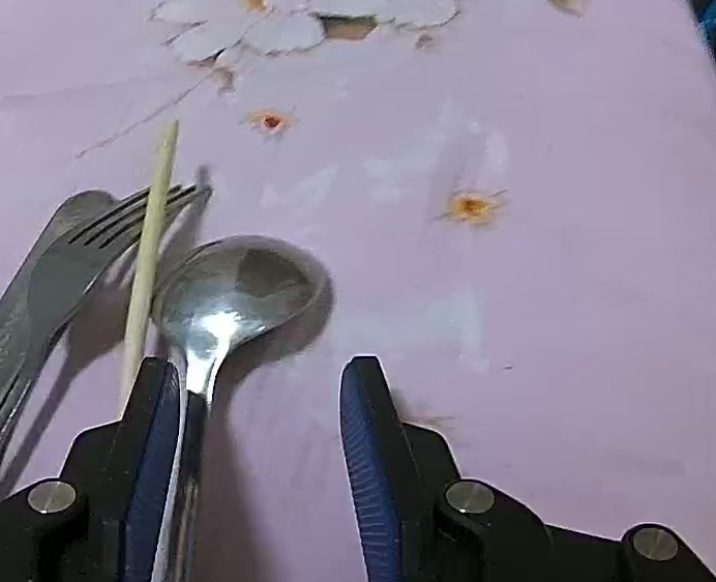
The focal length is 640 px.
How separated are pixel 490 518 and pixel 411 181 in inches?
4.26

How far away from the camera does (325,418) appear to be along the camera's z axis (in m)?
0.137

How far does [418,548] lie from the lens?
0.079 meters

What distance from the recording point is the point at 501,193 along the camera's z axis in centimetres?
16.6

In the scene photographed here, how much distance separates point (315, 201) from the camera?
0.173m

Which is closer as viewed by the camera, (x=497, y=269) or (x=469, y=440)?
(x=469, y=440)

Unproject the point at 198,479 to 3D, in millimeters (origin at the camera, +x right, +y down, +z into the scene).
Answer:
(-33, 42, 131)

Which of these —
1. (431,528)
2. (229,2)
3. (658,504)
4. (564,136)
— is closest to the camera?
(431,528)

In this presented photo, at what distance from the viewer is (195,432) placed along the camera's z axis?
0.137m

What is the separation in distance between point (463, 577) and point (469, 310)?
7.9 centimetres

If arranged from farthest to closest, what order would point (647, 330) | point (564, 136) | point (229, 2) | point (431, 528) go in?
1. point (229, 2)
2. point (564, 136)
3. point (647, 330)
4. point (431, 528)

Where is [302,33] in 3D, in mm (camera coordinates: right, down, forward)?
(-19, -98, 228)

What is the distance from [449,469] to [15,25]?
0.313 meters

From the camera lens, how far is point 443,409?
135mm

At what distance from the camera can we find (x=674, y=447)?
0.403 feet

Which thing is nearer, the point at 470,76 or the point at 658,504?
the point at 658,504

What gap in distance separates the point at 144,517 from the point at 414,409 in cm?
6.6

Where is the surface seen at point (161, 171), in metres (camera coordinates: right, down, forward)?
(-0.054, -0.033, 0.168)

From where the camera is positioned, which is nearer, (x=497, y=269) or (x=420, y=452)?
(x=420, y=452)

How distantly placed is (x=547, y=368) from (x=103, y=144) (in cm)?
16.0

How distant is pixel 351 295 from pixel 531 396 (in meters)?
0.049

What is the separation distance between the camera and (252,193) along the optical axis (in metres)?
0.178

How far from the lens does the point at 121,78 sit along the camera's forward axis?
22.9 centimetres
